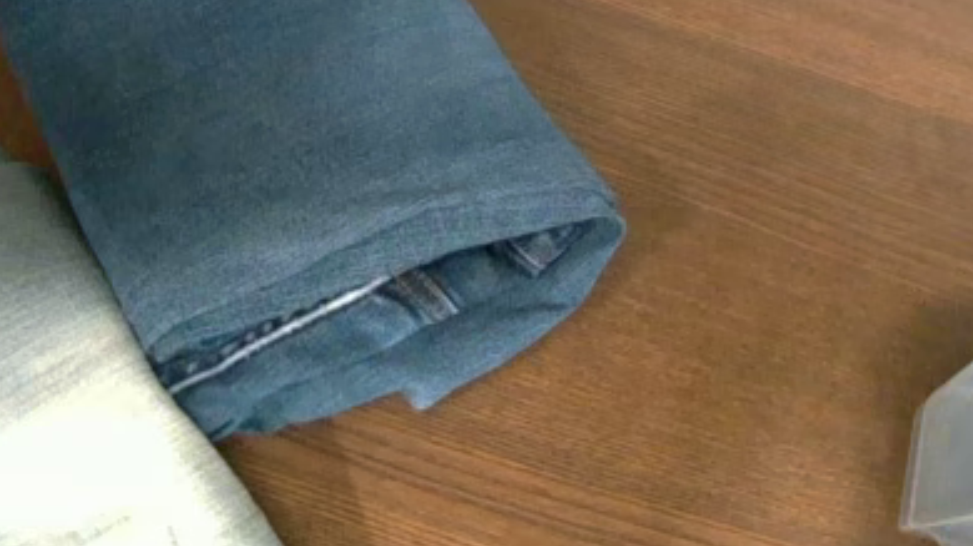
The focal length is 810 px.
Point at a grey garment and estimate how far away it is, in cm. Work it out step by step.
Location: (348, 213)
Opposite edges: (93, 247), (494, 46)
Span in pixels = sqrt((494 - 93)^2 + (247 - 46)^2) = 449 px
Physical span: about 18.0 cm
Distance = focal length * physical span / span in pixels = 810 * 18.0 / 449 = 32.5 cm
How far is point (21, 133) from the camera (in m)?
0.366
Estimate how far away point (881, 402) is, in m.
0.363
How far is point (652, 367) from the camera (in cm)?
35.8
